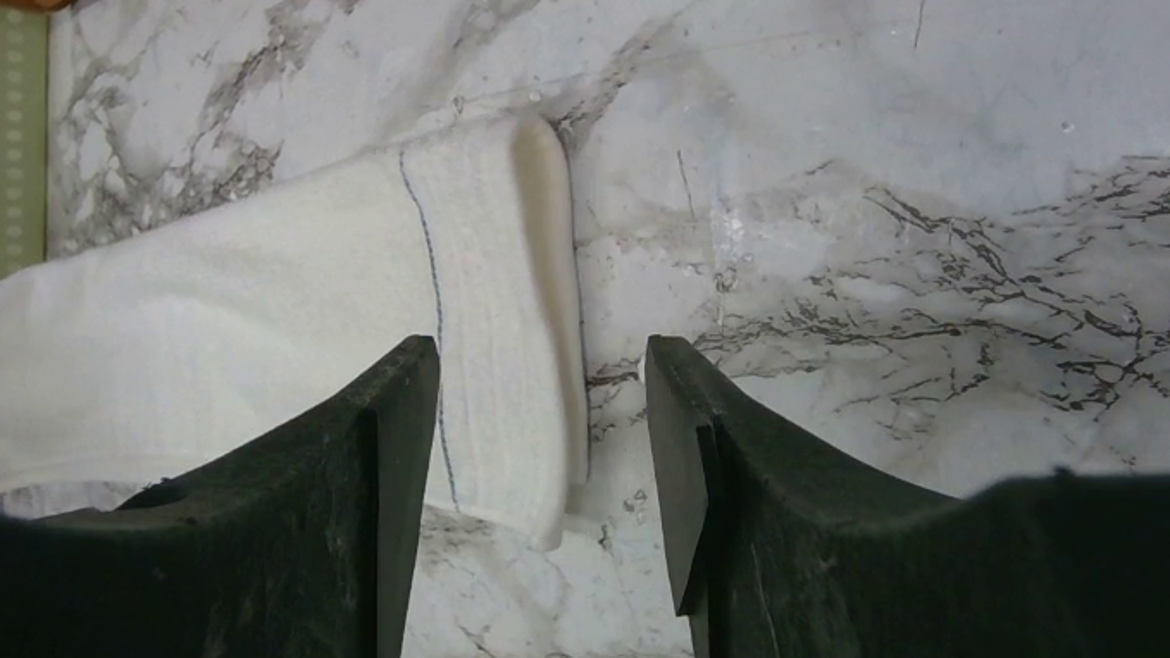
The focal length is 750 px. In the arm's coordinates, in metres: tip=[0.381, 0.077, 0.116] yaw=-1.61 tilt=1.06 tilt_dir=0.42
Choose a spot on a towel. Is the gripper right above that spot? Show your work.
Towel: at (259, 336)
Spot straight below the gripper: (760, 318)
Gap right in the image ≈ -0.264 m
Gap up in the image ≈ -0.017 m
Image right, in the arm's axes = (cos(yaw), sin(yaw)) = (cos(-1.61), sin(-1.61)) = (-0.039, -0.999)
Image up, in the arm's axes = (-sin(yaw), cos(yaw)) = (0.999, -0.039)
Move = gap right · image right + gap up · image up = -0.264 · (-0.039, -0.999) + (-0.017) · (0.999, -0.039) = (-0.007, 0.264) m
Target = tip + move = (0.381, 0.077) + (-0.007, 0.264) = (0.374, 0.341) m
Distance to move = √((-0.007)² + 0.264²) = 0.264 m
Lined up (within 0.02 m)? 0.264 ≥ 0.02, so no
